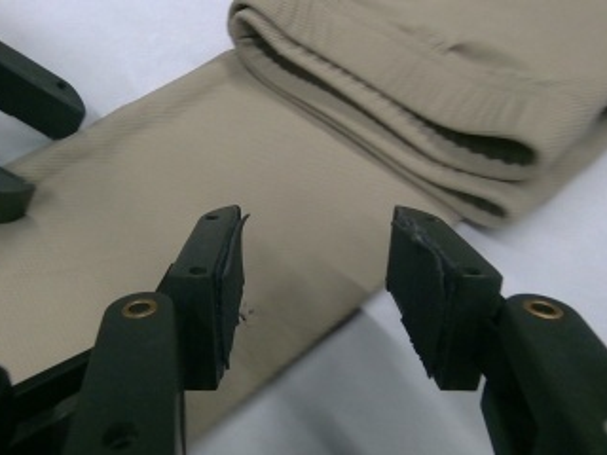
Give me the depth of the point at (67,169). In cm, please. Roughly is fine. 14 centimetres
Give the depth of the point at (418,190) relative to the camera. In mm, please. 144 millimetres
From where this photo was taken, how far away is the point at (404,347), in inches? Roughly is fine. 5 inches
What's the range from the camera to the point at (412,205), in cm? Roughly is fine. 14 centimetres
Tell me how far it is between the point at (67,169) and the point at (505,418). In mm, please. 150 millimetres
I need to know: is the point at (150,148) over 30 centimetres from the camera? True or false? false
